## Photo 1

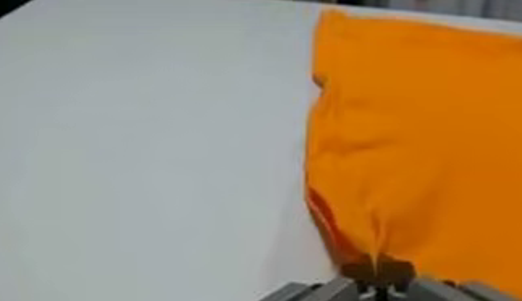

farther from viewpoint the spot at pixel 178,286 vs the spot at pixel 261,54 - The spot at pixel 261,54.
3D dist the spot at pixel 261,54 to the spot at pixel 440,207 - 257 mm.
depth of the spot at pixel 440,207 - 295 mm.
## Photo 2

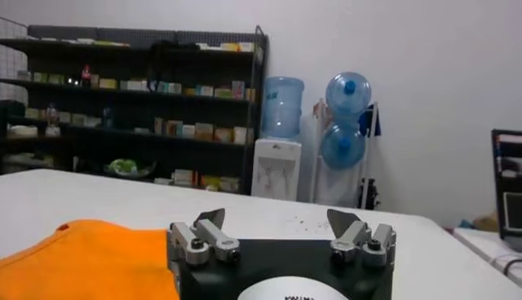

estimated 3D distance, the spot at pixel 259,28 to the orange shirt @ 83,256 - 1913 mm.
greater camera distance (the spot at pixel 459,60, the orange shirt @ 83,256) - The spot at pixel 459,60.
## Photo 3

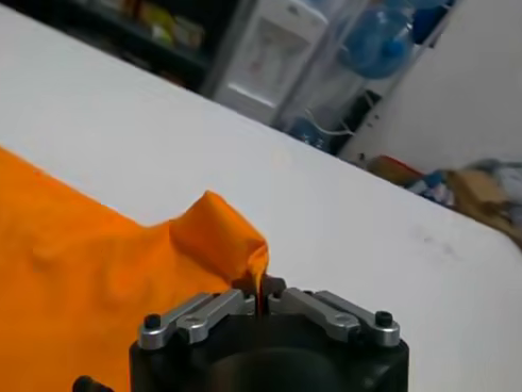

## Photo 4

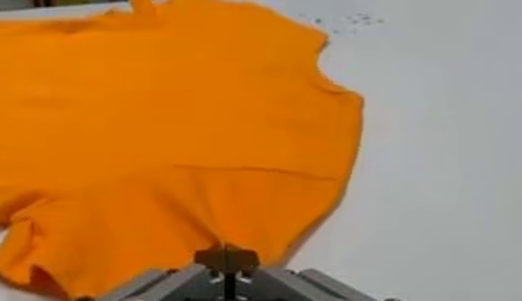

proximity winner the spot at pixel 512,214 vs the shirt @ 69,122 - The spot at pixel 512,214.
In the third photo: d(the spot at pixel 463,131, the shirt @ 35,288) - 2367 mm.
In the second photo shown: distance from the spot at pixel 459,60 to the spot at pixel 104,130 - 2550 mm.
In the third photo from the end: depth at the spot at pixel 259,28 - 1966 mm.
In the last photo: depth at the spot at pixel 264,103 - 384 mm.
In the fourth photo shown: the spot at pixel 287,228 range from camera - 260 mm.
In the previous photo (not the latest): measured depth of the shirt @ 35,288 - 259 mm.
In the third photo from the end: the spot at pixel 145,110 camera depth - 2235 mm.
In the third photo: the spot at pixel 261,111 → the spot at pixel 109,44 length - 808 mm.
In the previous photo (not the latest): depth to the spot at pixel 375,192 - 672 mm.
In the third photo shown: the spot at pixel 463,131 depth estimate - 2143 mm.
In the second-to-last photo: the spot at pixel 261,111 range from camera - 1648 mm.
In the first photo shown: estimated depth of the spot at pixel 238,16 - 591 mm.
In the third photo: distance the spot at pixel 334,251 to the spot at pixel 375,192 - 243 mm.
